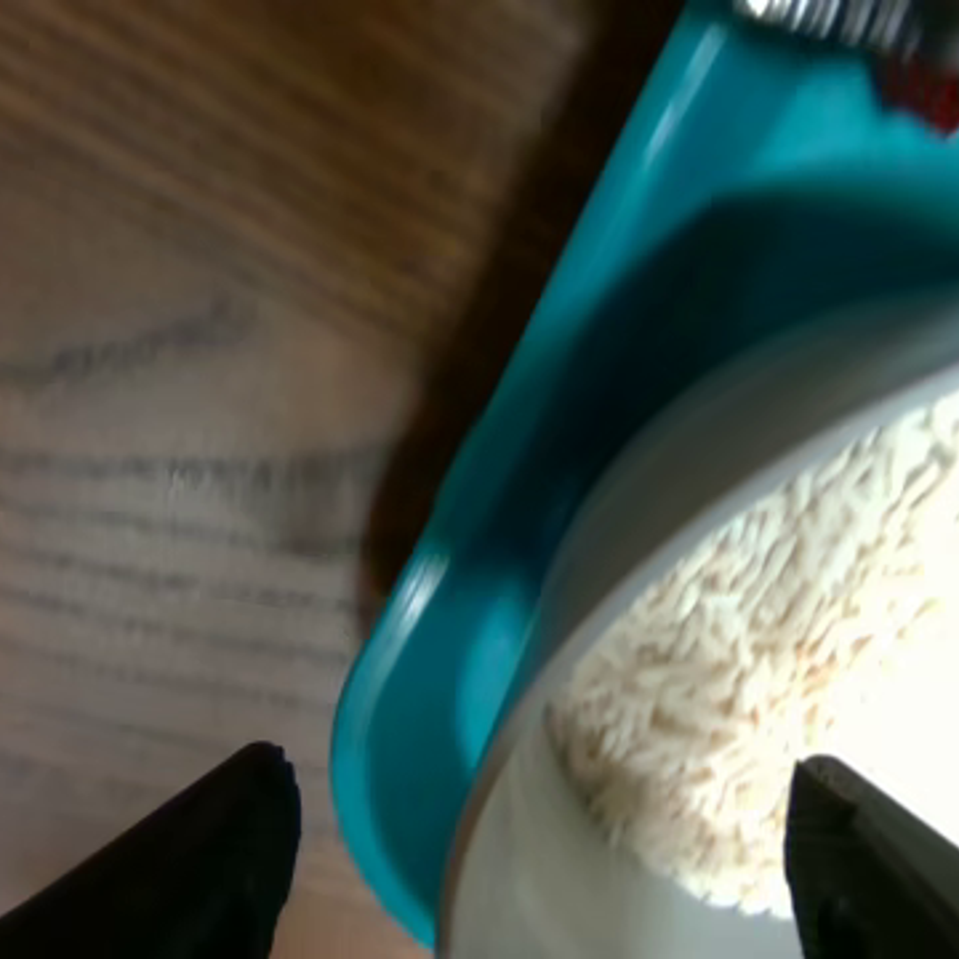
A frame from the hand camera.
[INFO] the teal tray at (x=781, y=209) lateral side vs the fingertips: Right.
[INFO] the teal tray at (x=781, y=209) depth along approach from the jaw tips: 1.0 in.
